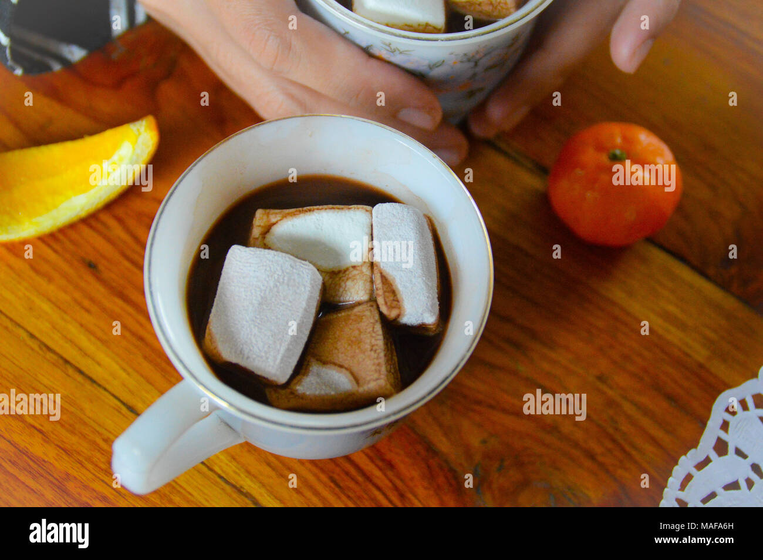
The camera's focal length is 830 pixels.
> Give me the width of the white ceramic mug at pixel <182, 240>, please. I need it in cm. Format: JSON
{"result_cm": 8}
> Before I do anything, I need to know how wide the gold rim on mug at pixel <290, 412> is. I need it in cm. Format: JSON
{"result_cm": 8}
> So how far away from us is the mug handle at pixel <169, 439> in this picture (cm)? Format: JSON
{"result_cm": 19}
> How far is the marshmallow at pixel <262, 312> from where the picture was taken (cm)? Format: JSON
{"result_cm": 21}
